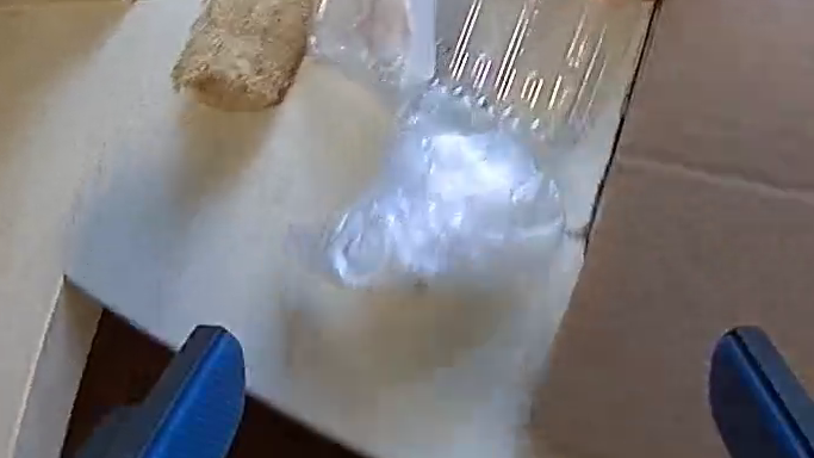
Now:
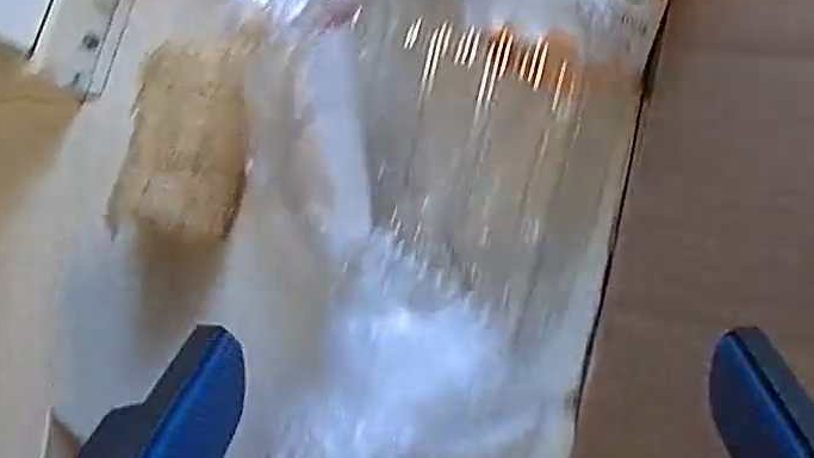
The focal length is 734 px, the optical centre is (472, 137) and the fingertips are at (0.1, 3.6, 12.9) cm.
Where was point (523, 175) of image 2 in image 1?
[563, 42]
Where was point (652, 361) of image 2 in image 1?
[653, 195]
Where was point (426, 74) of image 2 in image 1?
out of view
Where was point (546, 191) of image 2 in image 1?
[582, 53]
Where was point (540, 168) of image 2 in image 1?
[578, 36]
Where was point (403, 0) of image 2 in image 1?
out of view
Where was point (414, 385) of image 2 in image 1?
[464, 185]
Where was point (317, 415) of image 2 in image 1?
[378, 207]
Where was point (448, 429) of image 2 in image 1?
[491, 222]
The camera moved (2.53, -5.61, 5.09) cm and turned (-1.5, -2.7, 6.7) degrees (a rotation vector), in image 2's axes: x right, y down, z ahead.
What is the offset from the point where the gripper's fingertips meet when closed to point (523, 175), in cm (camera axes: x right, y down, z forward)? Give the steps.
Match in image 1: (563, 42)
Lens distortion: small
Corrected for the turn = (563, 42) rotated by (1.5, 2.7, -6.7) degrees = (586, 10)
Parallax in y = 10 - 175 = -165 px
Pixels from centre = 10 - 137 = -127 px
Depth = (focal length * move down - pixels from centre * move ahead) / parallax = (734 * (-5.61) - (-127) * 5.09) / (-165) = (-4117.74 - (-646.43)) / (-165) = -3471.31 / (-165) = 21.0 cm
Right of the camera = (x - centre x) * depth / focal length = (523 - 472) * 21.0 / 734 = 1.5 cm
Down from the camera = (y - centre y) * depth / focal length = (175 - 137) * 21.0 / 734 = 1.1 cm
From the fingertips = (right, down, depth) - fingertips = (1.5, 1.1, 21.0) - (0.1, 3.6, 12.9) = (1.4, -2.5, 8.1) cm
Between the fingers? no
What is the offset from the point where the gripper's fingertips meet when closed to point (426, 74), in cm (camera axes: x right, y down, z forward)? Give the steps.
Match in image 1: out of view, so can't triangulate
Depth by eye ~ 21.6 cm
Right of the camera = (x - centre x) * depth / focal length = (426 - 472) * 21.6 / 734 = -1.4 cm
Down from the camera = (y - centre y) * depth / focal length = (74 - 137) * 21.6 / 734 = -1.9 cm
From the fingertips = (right, down, depth) - fingertips = (-1.4, -1.9, 21.6) - (0.1, 3.6, 12.9) = (-1.5, -5.5, 8.7) cm
Between the fingers? no
